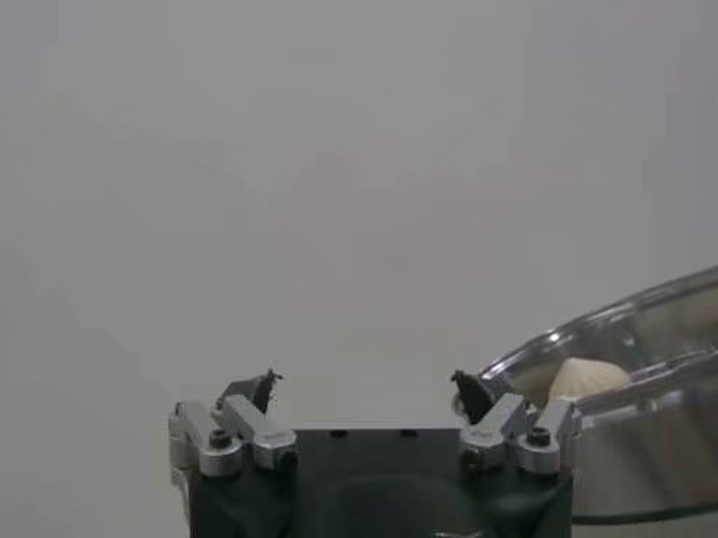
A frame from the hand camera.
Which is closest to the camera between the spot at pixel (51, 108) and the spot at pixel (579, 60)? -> spot at pixel (51, 108)
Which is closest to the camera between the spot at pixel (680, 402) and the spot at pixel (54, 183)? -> spot at pixel (680, 402)
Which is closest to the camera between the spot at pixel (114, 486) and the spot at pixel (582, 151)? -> spot at pixel (114, 486)
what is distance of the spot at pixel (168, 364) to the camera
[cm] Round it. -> 61
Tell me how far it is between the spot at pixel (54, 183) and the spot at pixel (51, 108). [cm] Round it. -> 10
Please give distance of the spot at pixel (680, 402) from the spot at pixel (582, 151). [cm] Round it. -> 59
